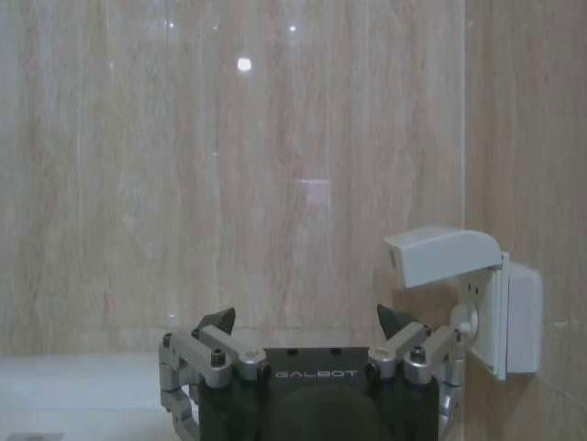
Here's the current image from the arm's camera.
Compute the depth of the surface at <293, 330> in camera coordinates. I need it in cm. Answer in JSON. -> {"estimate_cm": 45.2}
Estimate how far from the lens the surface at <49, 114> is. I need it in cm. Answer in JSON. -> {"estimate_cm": 47.3}
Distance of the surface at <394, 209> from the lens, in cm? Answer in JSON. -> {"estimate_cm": 46.2}
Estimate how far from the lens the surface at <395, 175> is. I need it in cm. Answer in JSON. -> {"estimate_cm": 46.6}
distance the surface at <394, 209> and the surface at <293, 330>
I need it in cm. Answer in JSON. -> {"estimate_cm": 21.1}
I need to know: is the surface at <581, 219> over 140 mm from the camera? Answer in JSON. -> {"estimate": true}
